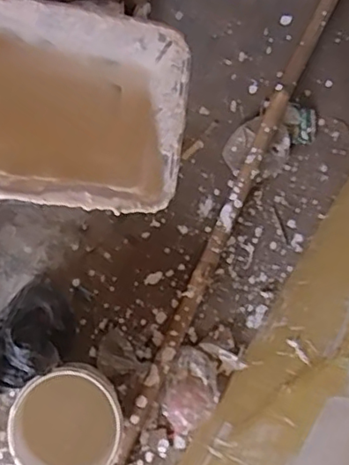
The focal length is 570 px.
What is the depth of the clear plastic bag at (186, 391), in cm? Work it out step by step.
Edge pixels: (203, 351), (177, 435)
Real span ≈ 16.8 cm
Span in the image = √((203 − 177)² + (435 − 351)²) = 88 px
Depth = focal length × real span ÷ span in the image = 570 × 16.8 ÷ 88 = 108.8 cm
